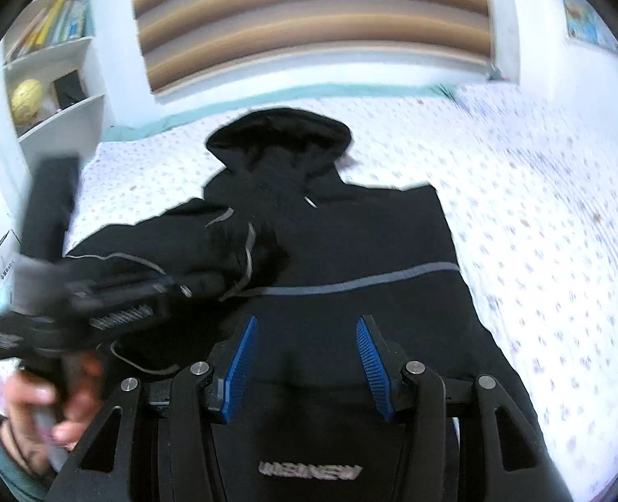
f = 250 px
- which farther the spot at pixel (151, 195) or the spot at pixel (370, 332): the spot at pixel (151, 195)
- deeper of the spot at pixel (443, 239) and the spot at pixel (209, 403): the spot at pixel (443, 239)
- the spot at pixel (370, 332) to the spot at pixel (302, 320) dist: 109 mm
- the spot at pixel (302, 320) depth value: 205 mm
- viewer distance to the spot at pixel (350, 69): 735 mm
